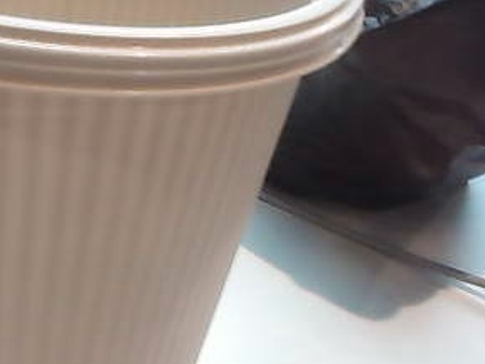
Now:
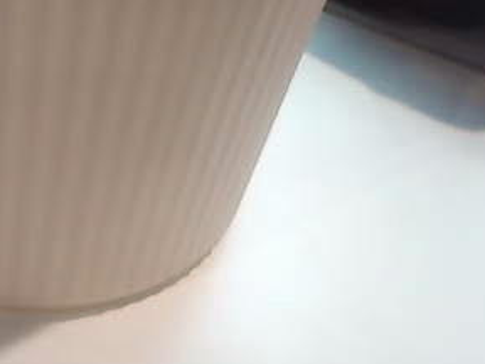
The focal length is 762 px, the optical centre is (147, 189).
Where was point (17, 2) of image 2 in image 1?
[3, 355]
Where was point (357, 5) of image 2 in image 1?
[284, 193]
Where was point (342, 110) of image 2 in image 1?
[271, 306]
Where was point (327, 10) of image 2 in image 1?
[260, 203]
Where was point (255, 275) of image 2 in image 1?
out of view
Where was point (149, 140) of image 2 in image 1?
out of view
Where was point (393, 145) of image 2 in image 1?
[310, 339]
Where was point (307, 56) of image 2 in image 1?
[245, 252]
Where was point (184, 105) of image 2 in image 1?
out of view
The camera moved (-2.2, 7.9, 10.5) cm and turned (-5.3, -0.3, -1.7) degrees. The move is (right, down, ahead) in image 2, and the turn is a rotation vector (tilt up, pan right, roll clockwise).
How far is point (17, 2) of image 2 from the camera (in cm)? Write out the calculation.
Same point in image 1: (3, 355)
Lens distortion: small
With the camera's turn undone = (3, 355) rotated by (5.3, 0.3, 1.7) degrees = (6, 278)
Shift in y = 278 - 2 = 276 px
Pixels from centre = 278 - 189 = 89 px
Depth = (focal length * move down - pixels from centre * move ahead) / shift = (762 * 7.9 - 89 * 10.5) / 276 = (6019.8 - 934.5) / 276 = 5085.3 / 276 = 18.4 cm
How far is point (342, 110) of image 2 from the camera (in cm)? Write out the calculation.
Same point in image 1: (271, 306)
Lens distortion: small
With the camera's turn undone = (271, 306) rotated by (5.3, 0.3, 1.7) degrees = (271, 238)
Shift in y = 238 - 110 = 128 px
Pixels from centre = 238 - 189 = 49 px
Depth = (focal length * move down - pixels from centre * move ahead) / shift = (762 * 7.9 - 49 * 10.5) / 128 = (6019.8 - 514.5) / 128 = 5505.3 / 128 = 43.0 cm
